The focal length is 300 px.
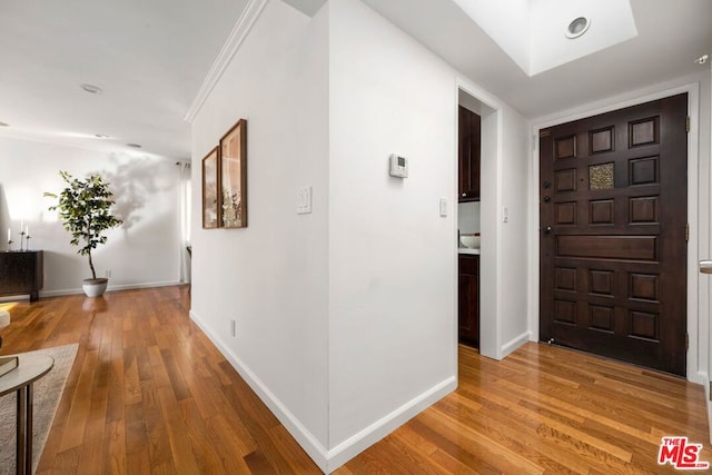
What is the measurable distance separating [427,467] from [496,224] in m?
1.78

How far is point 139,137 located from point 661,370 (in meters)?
6.48

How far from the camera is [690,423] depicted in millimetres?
1610

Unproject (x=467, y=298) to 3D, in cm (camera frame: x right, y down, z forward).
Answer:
(101, 55, 267)

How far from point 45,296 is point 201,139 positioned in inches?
159

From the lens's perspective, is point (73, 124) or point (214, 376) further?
point (73, 124)

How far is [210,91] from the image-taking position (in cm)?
282

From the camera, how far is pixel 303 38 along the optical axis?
4.78 feet

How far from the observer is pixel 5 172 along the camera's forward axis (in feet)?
14.5

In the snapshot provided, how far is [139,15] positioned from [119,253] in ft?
15.4

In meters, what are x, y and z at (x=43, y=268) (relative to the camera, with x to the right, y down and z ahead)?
(-4.89, 0.49, 4.62)

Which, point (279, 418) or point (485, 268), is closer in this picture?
point (279, 418)

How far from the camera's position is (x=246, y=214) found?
2068 millimetres

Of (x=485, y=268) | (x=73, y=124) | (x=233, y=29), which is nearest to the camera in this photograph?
(x=233, y=29)

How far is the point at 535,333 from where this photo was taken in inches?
112

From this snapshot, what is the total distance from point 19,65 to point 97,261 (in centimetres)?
354

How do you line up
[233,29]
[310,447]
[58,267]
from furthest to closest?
[58,267] → [233,29] → [310,447]

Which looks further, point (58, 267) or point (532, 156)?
point (58, 267)

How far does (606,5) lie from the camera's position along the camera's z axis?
182 centimetres

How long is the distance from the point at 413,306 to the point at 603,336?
1.93 meters

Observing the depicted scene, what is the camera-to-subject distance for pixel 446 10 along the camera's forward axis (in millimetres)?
1464

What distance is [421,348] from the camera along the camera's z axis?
1.75m

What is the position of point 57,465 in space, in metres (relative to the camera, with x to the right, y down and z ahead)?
(-1.31, 1.00, 1.30)
